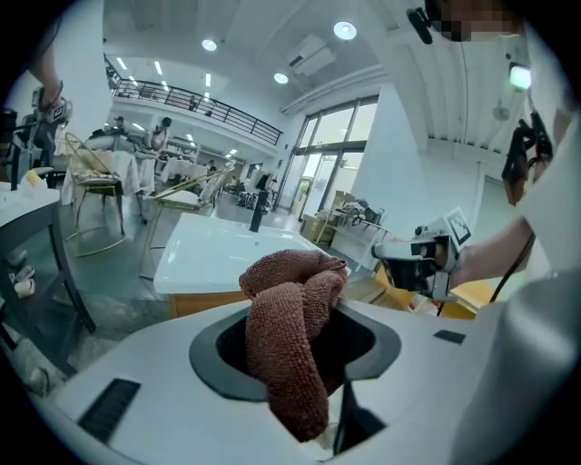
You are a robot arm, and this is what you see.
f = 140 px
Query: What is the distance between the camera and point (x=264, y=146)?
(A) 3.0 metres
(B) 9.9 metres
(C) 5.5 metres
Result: C
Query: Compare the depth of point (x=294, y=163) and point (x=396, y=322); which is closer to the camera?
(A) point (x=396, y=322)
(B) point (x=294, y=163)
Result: A
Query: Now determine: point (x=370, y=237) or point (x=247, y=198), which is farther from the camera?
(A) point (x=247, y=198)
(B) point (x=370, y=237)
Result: A
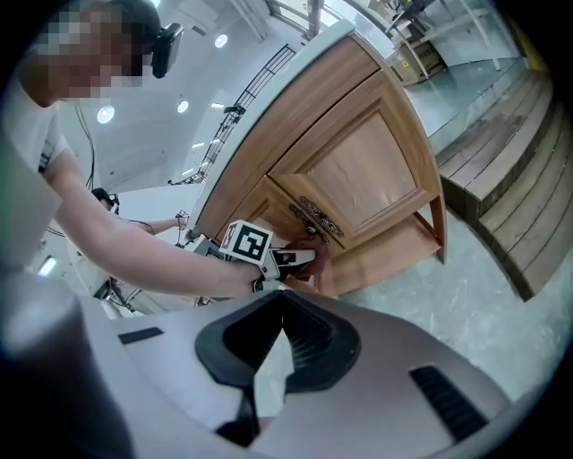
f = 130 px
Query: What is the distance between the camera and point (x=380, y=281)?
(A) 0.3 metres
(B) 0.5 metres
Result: B
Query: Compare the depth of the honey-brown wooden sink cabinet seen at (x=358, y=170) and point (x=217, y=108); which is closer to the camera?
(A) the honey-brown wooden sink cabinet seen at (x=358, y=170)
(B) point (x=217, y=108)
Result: A
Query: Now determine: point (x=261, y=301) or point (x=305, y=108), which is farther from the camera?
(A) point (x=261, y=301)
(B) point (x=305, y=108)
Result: B
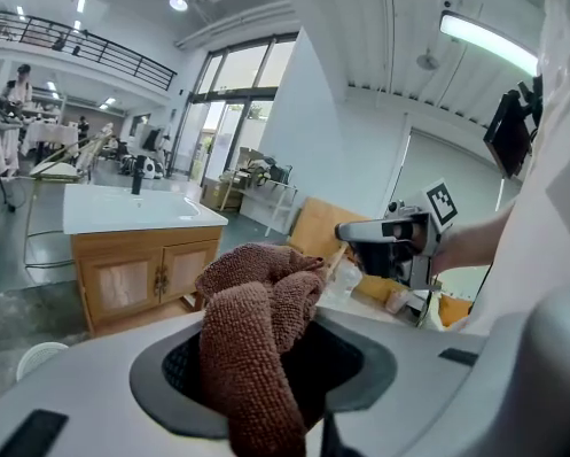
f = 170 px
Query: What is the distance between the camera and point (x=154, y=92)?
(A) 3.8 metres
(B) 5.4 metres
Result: A
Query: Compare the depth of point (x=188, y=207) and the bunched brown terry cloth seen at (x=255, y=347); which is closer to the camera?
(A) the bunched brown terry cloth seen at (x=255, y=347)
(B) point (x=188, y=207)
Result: A
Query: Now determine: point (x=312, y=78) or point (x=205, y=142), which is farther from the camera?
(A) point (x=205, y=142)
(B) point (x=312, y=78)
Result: A
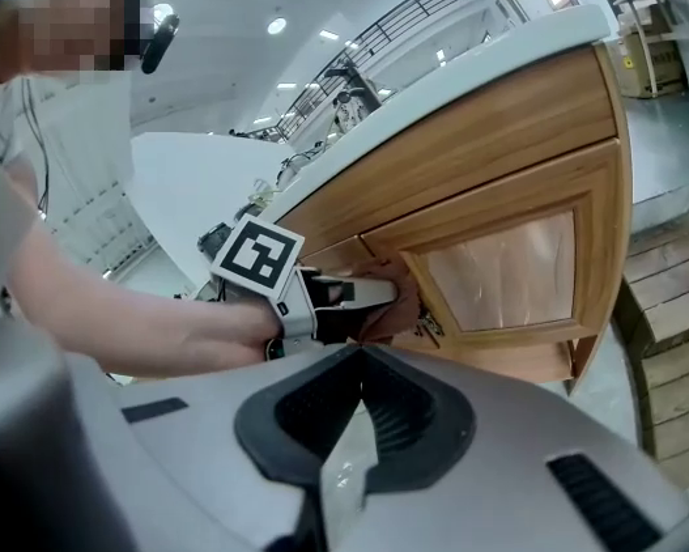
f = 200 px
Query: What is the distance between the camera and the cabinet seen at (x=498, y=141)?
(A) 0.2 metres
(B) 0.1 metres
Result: B
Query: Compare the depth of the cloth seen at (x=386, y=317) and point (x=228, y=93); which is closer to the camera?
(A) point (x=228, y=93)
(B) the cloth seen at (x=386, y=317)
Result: B
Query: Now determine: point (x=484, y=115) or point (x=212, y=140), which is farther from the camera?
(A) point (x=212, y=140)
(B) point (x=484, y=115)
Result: A
